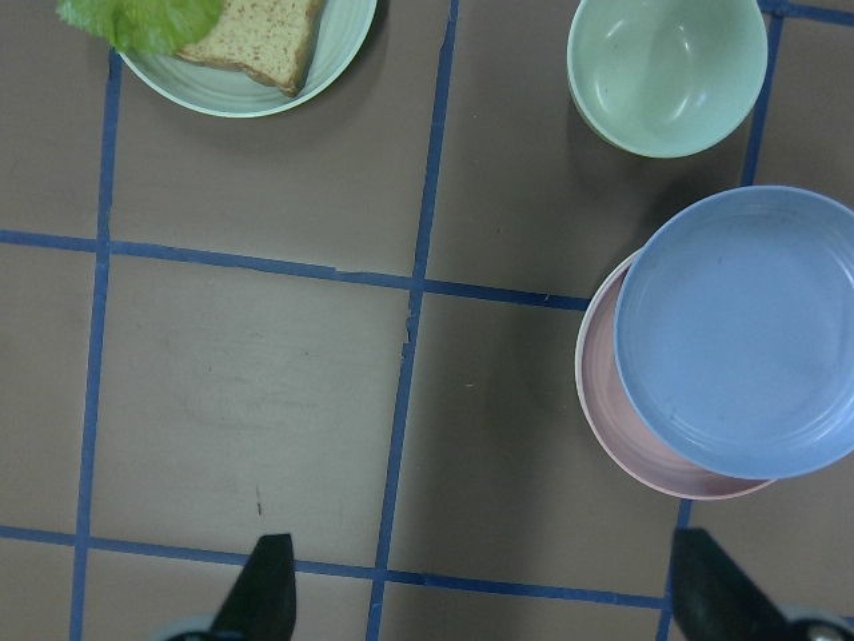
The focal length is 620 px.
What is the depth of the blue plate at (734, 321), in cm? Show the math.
Actual span: about 20.3 cm
Edge pixels: (734, 190), (734, 476)
Span in the image = 476 - 190 = 286 px
Depth = focal length * actual span / span in the image = 620 * 20.3 / 286 = 44.0 cm
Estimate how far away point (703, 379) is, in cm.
47.5
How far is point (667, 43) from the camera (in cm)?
45.4
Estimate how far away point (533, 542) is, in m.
0.522
